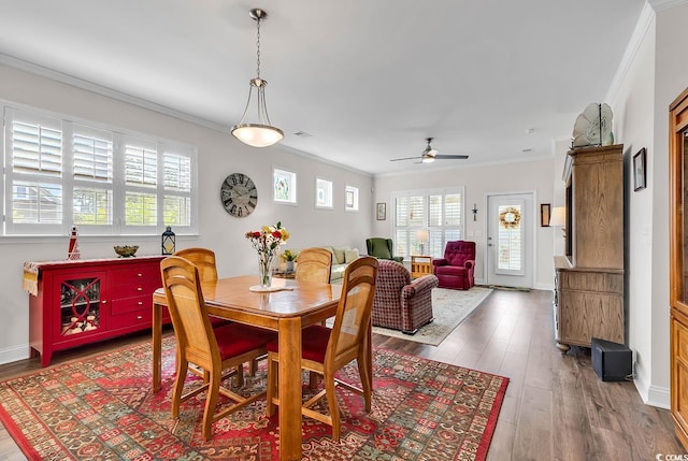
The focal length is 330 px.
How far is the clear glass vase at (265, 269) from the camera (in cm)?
249.8
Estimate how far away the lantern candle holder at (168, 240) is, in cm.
405.1
